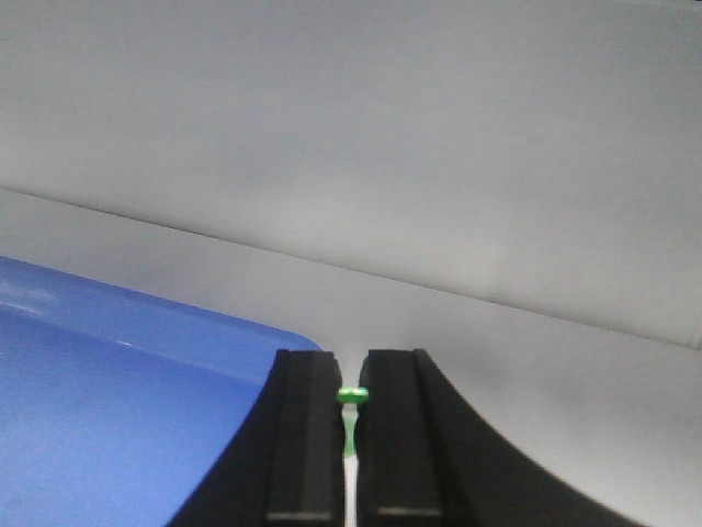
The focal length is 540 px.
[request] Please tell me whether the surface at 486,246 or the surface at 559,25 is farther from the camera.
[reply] the surface at 486,246
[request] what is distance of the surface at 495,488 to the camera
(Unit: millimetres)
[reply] 69 mm
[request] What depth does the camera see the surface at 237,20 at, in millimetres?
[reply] 487 mm
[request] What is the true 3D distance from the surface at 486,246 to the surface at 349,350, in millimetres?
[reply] 172 mm
